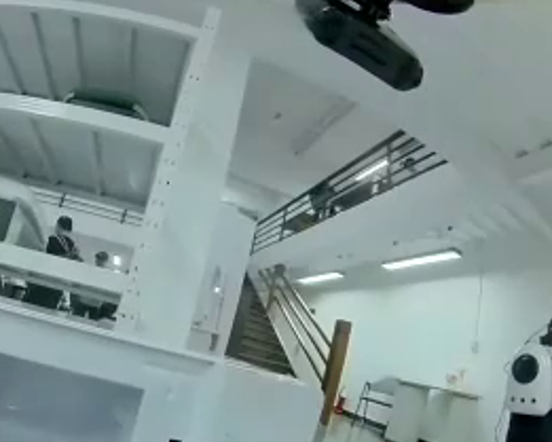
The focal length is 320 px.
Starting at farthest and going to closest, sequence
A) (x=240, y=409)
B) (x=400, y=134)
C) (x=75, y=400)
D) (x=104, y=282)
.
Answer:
(x=400, y=134) > (x=104, y=282) > (x=75, y=400) > (x=240, y=409)

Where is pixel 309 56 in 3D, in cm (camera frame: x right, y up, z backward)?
(23.3, 96.3, -197.1)

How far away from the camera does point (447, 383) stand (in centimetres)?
347.8

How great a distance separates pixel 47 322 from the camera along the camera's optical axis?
0.160 metres

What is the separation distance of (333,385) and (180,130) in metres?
3.396

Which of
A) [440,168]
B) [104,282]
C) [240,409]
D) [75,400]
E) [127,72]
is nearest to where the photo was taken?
[240,409]

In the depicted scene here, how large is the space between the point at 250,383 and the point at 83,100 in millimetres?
1111

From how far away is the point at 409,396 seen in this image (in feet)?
11.361

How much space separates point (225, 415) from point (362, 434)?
13.061 feet

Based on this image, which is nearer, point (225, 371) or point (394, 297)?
point (225, 371)

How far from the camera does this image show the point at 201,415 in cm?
18.0

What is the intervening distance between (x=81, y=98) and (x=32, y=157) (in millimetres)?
295

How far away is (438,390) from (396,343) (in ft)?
2.993

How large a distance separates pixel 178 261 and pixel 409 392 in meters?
3.503

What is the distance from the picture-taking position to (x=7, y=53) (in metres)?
0.996

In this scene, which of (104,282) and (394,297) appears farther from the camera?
(394,297)

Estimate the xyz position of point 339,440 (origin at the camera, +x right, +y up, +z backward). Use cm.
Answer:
(73.7, -198.2, -266.9)

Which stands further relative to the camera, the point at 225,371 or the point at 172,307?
the point at 172,307

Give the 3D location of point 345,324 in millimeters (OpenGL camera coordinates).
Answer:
(845, -1146, -3716)

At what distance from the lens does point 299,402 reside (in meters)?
0.199

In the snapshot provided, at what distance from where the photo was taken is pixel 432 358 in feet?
12.431

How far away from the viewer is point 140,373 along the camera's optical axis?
0.592 ft

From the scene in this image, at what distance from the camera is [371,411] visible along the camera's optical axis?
12.915 feet
